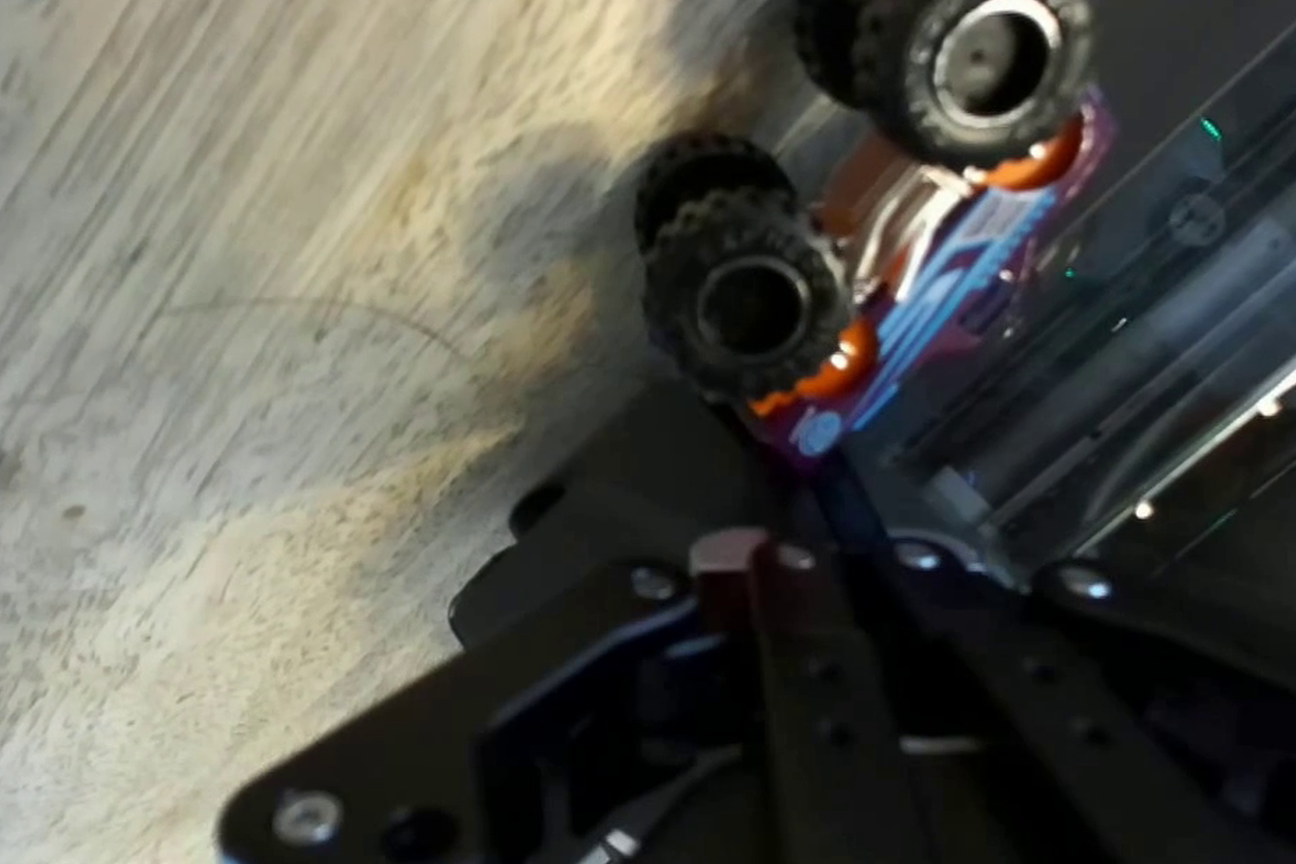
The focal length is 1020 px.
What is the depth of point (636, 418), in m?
0.210
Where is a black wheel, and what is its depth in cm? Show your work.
Position in the image: (748, 300)
Opposite edges: (673, 220), (814, 371)
Apparent span = √((814 − 673)² + (371 − 220)²) = 207 px
True span ≈ 2.8 cm
Distance = focal length × true span / apparent span = 1020 × 2.8 / 207 = 13.8 cm
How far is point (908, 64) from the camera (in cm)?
12.0
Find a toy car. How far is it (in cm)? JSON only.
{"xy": [804, 300], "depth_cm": 13.4}
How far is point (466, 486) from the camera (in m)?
0.221
